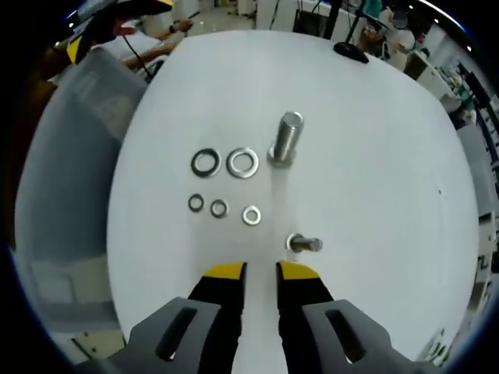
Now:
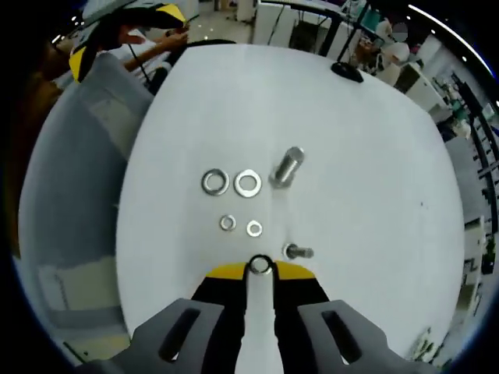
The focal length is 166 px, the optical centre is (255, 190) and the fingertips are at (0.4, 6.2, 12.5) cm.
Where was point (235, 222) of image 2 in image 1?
[228, 207]
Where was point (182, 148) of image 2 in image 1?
[174, 127]
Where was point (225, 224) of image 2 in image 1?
[217, 210]
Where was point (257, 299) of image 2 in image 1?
[255, 298]
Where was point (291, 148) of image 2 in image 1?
[287, 113]
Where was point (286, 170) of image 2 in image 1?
[285, 143]
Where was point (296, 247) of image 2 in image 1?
[302, 238]
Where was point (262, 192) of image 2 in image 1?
[259, 173]
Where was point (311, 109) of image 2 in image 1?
[313, 86]
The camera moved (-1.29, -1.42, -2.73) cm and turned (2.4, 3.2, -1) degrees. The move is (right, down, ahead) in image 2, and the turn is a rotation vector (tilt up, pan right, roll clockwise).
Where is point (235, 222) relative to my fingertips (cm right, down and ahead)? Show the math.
In image 1: (228, 207)
Lens distortion: small
Corrected for the turn = (228, 207) rotated by (-2.4, -3.2, 1) degrees = (218, 214)
Disparity in x = 218 - 235 = -17 px
Pixels from centre = 218 - 255 = -37 px
Depth = (focal length * move right - pixels from centre * move ahead) / disparity = (166 * (-1.29) - (-37) * (-2.73)) / (-17) = (-214.14 - 101.01) / (-17) = -315.15 / (-17) = 18.5 cm
Right of the camera = (x - centre x) * depth / focal length = (235 - 255) * 18.5 / 166 = -2.2 cm
Down from the camera = (y - centre y) * depth / focal length = (222 - 190) * 18.5 / 166 = 3.6 cm
From the fingertips = (right, down, depth) - fingertips = (-2.2, 3.6, 18.5) - (0.4, 6.2, 12.5) = (-2.6, -2.6, 6.0) cm
Between the fingers? no
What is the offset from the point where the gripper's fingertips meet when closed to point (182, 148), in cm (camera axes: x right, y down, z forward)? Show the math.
In image 1: (174, 127)
Lens distortion: too large to triangulate
Estimated depth ~ 21.6 cm
Right of the camera ~ -10.5 cm
Down from the camera ~ -6.0 cm
From the fingertips = (right, down, depth) - fingertips = (-10.5, -6.0, 21.6) - (0.4, 6.2, 12.5) = (-10.9, -12.2, 9.1) cm
Between the fingers? no
